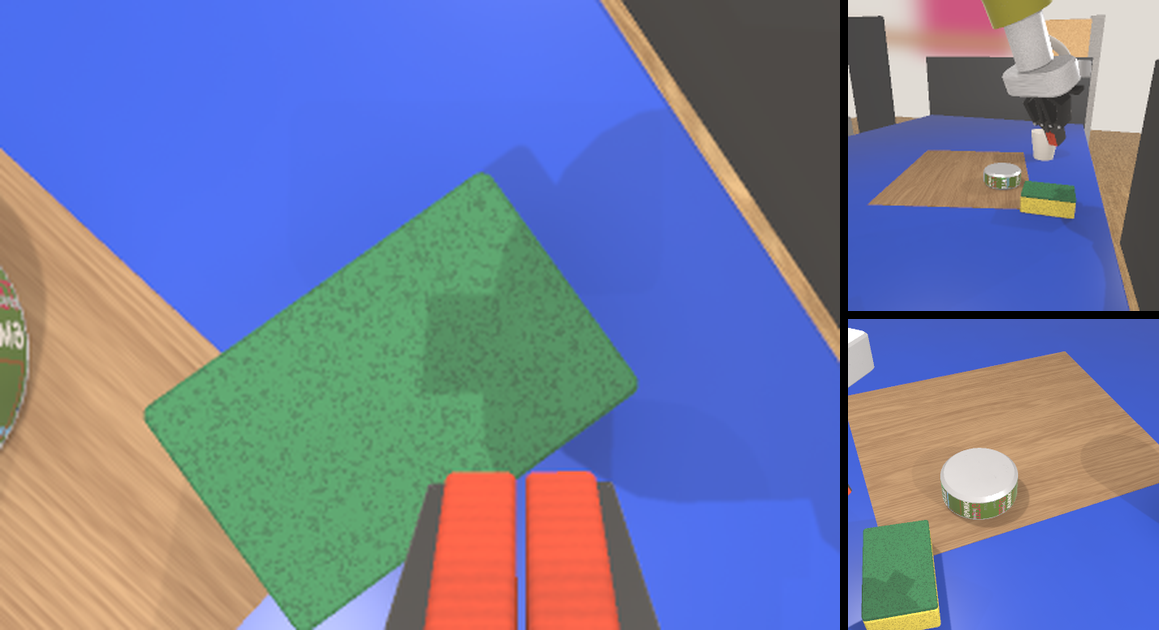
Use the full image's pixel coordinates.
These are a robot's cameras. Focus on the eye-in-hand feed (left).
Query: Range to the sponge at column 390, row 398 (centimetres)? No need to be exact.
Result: The sponge at column 390, row 398 sits 19 centimetres from the camera.
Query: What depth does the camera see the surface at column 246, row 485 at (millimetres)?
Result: The estimated depth of the surface at column 246, row 485 from the camera is 193 millimetres.
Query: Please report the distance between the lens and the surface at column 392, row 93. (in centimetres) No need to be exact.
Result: The surface at column 392, row 93 sits 24 centimetres from the camera.
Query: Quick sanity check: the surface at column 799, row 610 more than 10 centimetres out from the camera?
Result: yes
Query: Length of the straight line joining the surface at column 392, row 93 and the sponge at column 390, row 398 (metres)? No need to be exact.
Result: distance from the surface at column 392, row 93 to the sponge at column 390, row 398 is roughly 0.09 metres
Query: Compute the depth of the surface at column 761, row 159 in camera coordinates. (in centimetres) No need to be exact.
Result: The depth of the surface at column 761, row 159 is 86 centimetres.
